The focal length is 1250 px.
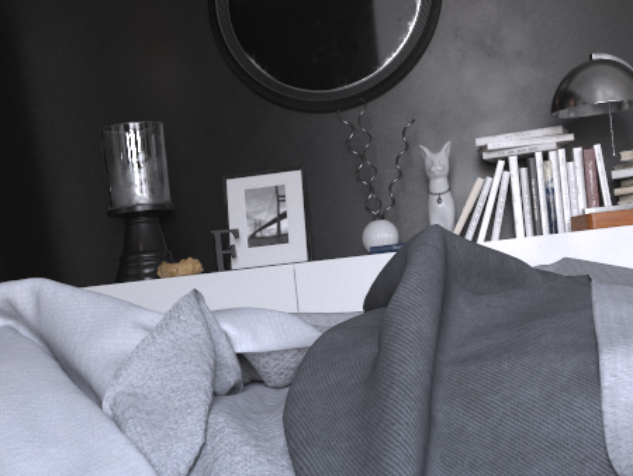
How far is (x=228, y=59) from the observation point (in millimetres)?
5056

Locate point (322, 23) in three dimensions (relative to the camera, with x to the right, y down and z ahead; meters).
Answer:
(0.02, -0.84, 5.02)

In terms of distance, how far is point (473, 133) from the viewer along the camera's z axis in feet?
16.3

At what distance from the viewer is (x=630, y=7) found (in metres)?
4.91

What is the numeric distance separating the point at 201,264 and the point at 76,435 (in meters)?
3.87

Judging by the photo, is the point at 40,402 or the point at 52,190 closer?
the point at 40,402

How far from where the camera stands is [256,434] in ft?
4.04

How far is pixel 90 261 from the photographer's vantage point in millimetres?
5137

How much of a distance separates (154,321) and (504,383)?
1.43ft

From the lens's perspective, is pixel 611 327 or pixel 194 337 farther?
pixel 194 337

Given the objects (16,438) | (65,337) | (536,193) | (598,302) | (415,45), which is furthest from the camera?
(415,45)

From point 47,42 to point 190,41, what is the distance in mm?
609

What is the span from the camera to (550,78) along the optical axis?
4.94 metres

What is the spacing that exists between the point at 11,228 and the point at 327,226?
52.3 inches

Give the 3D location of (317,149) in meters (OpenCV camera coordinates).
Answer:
(0.00, -0.35, 5.04)

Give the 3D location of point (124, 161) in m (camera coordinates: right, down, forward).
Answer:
(-0.74, -0.30, 4.83)

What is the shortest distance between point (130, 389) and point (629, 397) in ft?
1.65

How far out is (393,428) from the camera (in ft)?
3.55

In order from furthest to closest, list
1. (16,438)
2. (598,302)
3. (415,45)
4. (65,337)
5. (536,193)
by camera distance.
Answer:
(415,45)
(536,193)
(65,337)
(598,302)
(16,438)

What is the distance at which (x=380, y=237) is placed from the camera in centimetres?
462

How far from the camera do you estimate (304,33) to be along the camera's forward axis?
5.03 metres

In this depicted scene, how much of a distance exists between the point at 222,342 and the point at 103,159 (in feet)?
11.6

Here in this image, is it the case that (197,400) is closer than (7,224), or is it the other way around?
(197,400)
